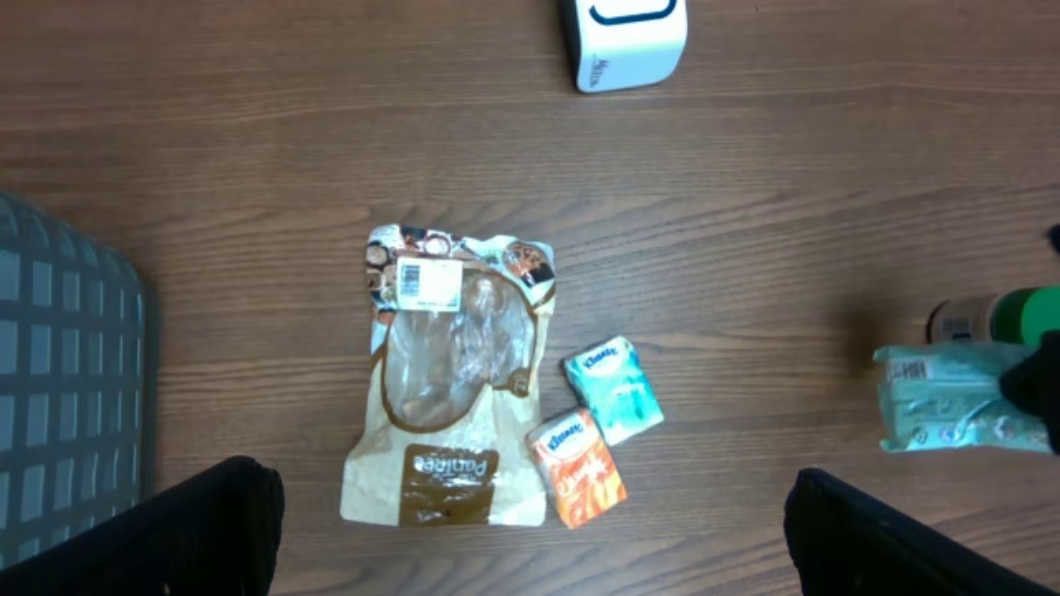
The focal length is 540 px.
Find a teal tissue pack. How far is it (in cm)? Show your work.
Position in the image: (605, 373)
Endpoints: (593, 348), (636, 433)
Apparent size = √((636 − 593)² + (433 − 348)²) = 95 px
Physical size ≈ 7.2 cm
Depth = focal length × physical size / apparent size = 540 × 7.2 / 95 = 40.9 cm
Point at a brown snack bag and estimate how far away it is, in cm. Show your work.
Position in the image: (439, 464)
Endpoints: (441, 524), (469, 239)
Apparent size = √((469 − 441)² + (524 − 239)²) = 286 px
Physical size ≈ 21.9 cm
Depth = focal length × physical size / apparent size = 540 × 21.9 / 286 = 41.3 cm
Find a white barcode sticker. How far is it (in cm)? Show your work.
Position in the image: (428, 275)
Endpoints: (398, 282), (460, 286)
Apparent size = √((460 − 398)² + (286 − 282)²) = 62 px
Physical size ≈ 4.7 cm
Depth = focal length × physical size / apparent size = 540 × 4.7 / 62 = 40.9 cm
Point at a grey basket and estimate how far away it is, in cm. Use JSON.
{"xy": [75, 297], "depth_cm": 31.0}
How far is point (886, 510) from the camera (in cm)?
7.5
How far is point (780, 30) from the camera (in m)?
0.501
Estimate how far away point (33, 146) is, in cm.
43.4
